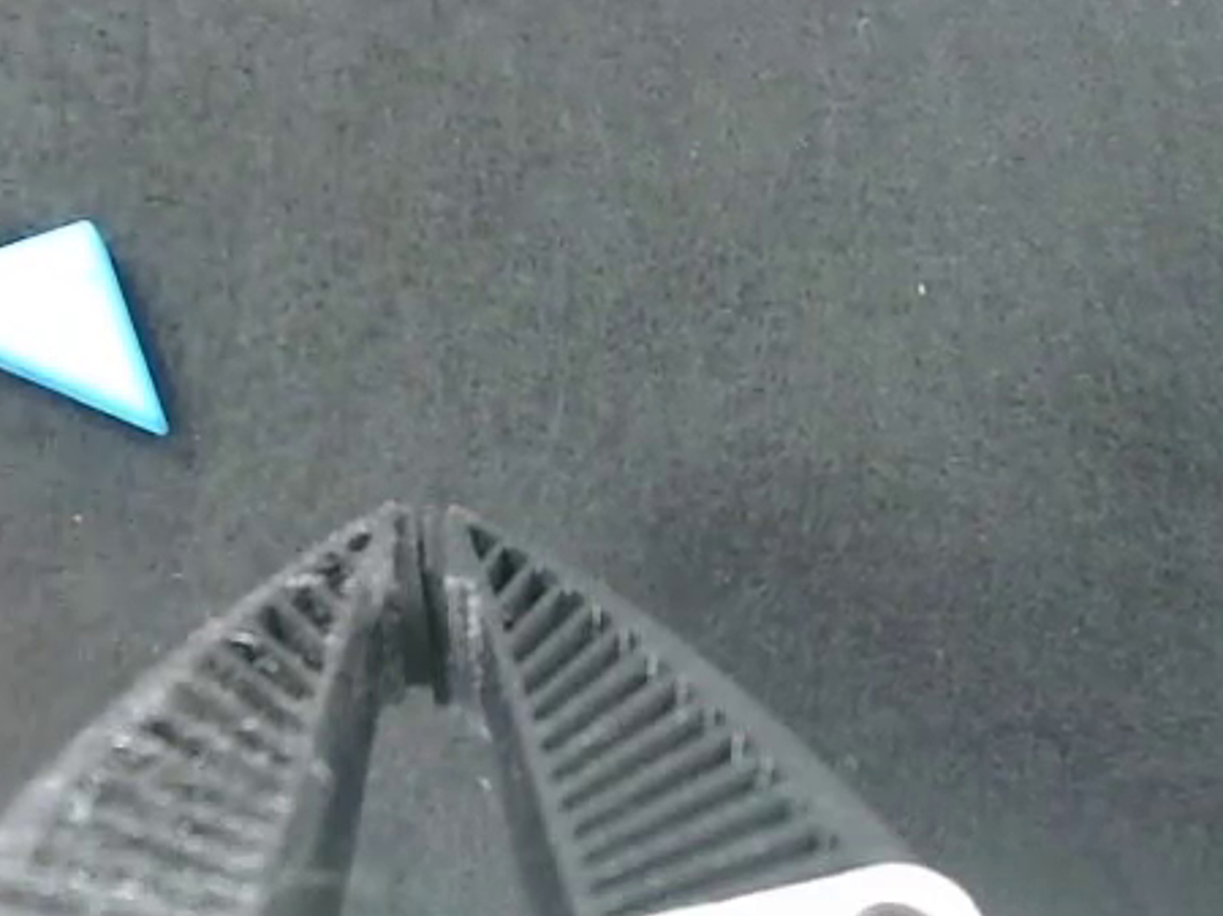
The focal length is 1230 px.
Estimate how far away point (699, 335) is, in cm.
19.3
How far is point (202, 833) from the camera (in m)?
0.09
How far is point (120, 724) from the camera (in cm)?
9.6
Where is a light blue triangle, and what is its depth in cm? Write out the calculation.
Position in the image: (33, 319)
Edges: (12, 372), (75, 224)
Size in the image = √((75 − 12)² + (372 − 224)²) = 161 px
True size ≈ 2.4 cm
Distance = focal length × true size / size in the image = 1230 × 2.4 / 161 = 18.3 cm
